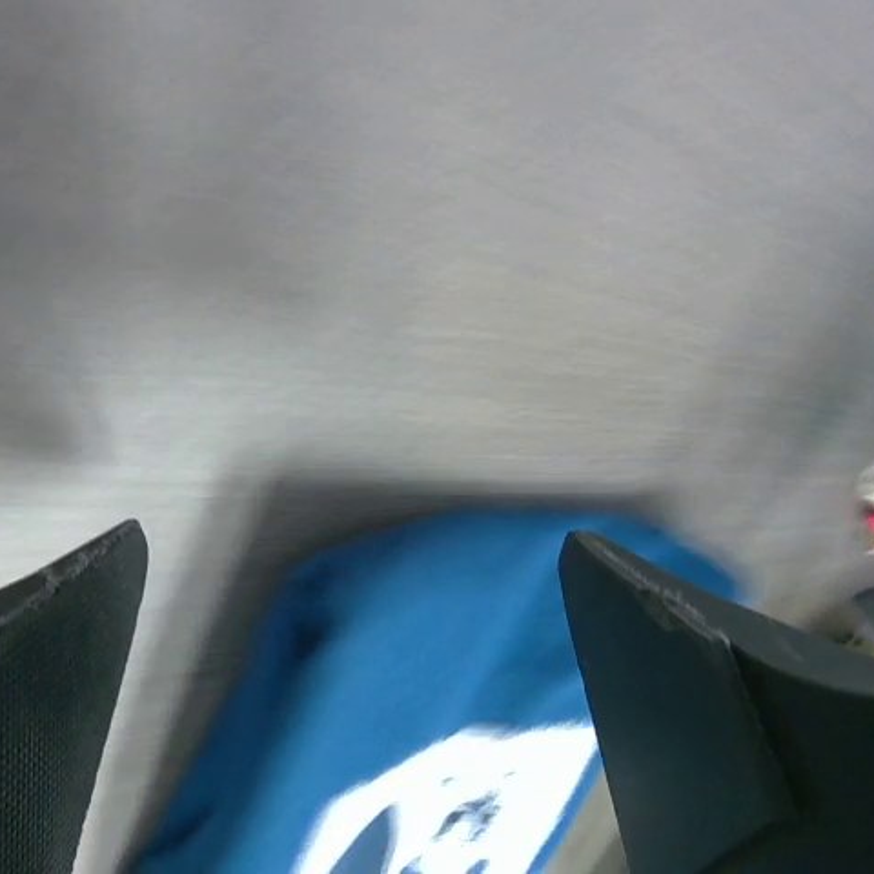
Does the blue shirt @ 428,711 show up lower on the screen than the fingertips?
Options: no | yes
yes

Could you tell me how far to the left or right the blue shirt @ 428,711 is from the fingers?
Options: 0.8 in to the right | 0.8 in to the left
0.8 in to the right

